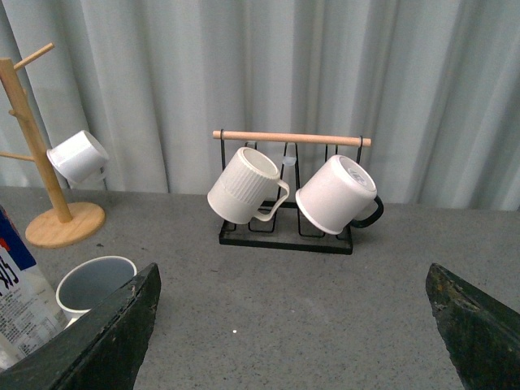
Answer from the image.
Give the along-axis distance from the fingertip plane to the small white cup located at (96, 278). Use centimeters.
about 20.6 centimeters
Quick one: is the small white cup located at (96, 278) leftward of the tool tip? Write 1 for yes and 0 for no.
1
